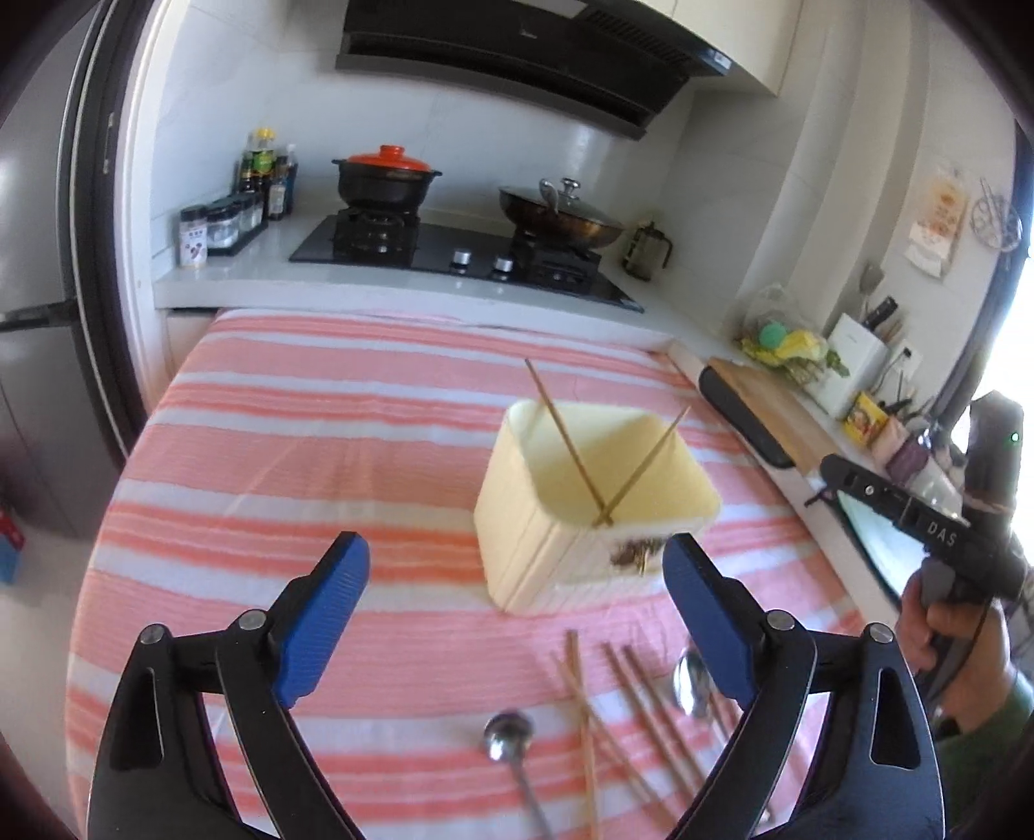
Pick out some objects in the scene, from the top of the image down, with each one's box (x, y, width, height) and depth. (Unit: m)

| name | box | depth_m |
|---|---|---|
| black pot | [332, 160, 110, 52] | 0.663 |
| spice jar | [234, 194, 21, 41] | 0.579 |
| spice jar | [207, 202, 33, 47] | 0.519 |
| black gas stove | [290, 209, 354, 103] | 0.710 |
| glass kettle | [621, 222, 52, 59] | 1.120 |
| wooden cutting board | [708, 358, 133, 118] | 0.643 |
| cream plastic container | [474, 401, 247, 213] | 0.242 |
| metal spoon | [673, 648, 41, 72] | 0.260 |
| metal spoon | [483, 710, 71, 130] | 0.206 |

